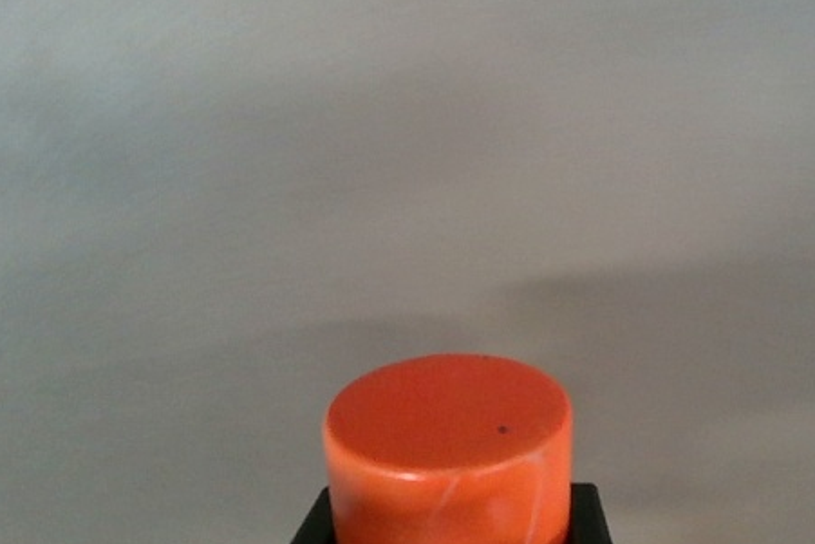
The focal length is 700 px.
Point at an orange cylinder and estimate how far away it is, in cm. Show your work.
Position in the image: (449, 447)
Edge pixels: (335, 518), (568, 518)
Apparent size = 568 - 335 = 233 px
Actual size ≈ 4.1 cm
Depth = focal length · actual size / apparent size = 700 · 4.1 / 233 = 12.3 cm
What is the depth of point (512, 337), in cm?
19.5
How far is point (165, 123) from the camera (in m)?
0.175
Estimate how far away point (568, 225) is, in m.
0.185
